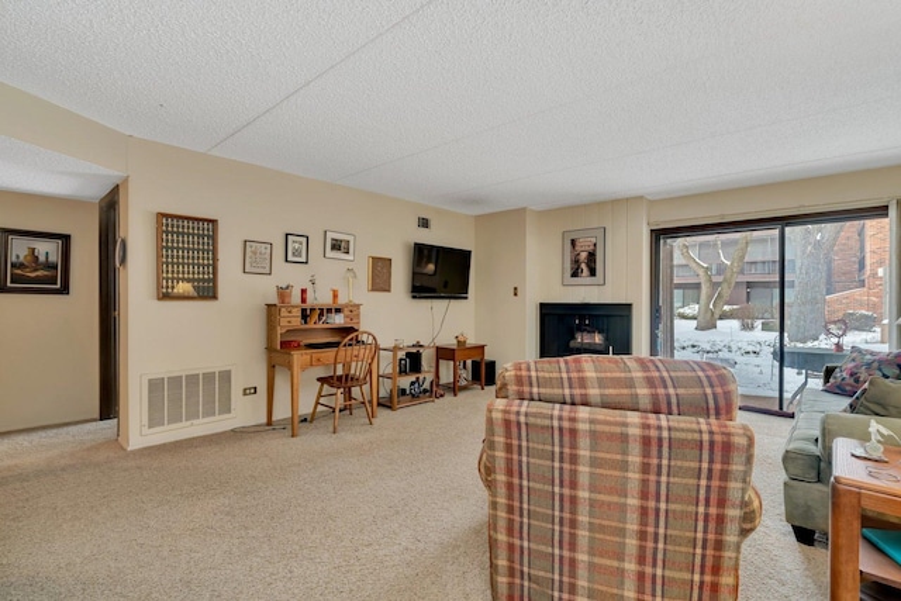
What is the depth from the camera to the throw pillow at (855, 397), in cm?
207.8
